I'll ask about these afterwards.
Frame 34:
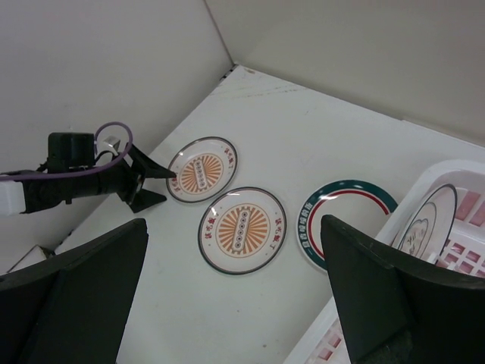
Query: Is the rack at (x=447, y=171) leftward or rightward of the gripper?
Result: Right
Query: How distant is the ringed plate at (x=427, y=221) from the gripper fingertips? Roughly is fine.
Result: 33 centimetres
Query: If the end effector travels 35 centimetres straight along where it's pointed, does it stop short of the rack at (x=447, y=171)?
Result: No
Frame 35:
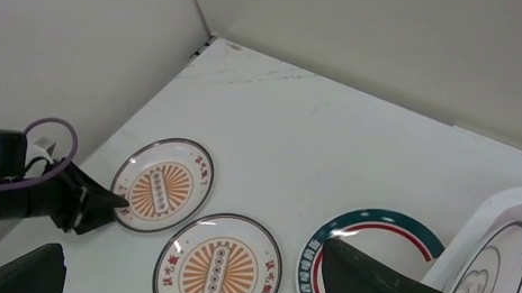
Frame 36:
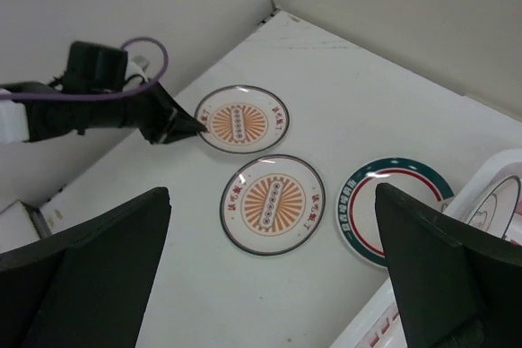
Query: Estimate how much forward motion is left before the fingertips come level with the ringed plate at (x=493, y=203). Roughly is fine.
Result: 13 centimetres
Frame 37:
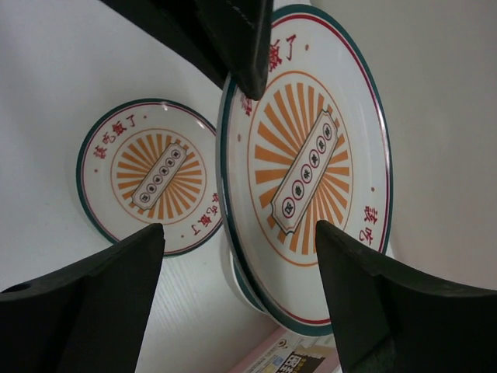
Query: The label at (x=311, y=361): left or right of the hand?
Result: Right
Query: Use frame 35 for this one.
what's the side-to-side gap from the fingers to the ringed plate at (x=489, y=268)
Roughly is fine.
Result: Right: 26 centimetres
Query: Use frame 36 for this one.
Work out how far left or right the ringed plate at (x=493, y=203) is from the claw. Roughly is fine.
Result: Right: 25 centimetres
